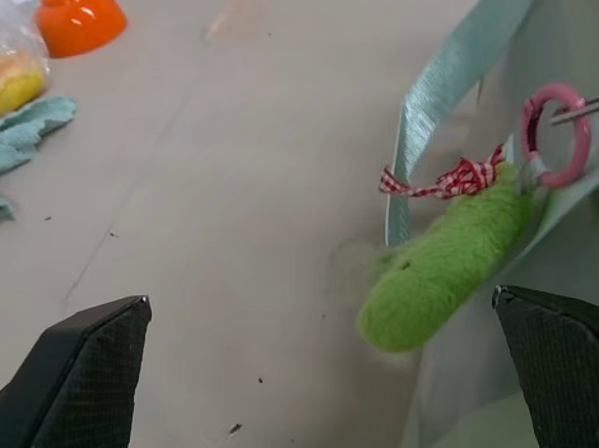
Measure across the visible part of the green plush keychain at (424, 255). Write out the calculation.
Actual size ≈ 5.2 cm
Edge pixels: (360, 325), (511, 163)
Size in pixels = √((511 − 360)² + (325 − 163)²) = 221 px
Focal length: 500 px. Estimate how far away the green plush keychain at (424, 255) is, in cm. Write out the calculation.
Depth = focal length × actual size ÷ size in pixels = 500 × 5.2 ÷ 221 = 11.8 cm
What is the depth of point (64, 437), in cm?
6.4
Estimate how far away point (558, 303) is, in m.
0.083
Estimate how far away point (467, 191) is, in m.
0.123
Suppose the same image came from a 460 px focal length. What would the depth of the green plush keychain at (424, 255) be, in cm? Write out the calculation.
Depth = focal length × actual size ÷ size in pixels = 460 × 5.2 ÷ 221 = 10.8 cm
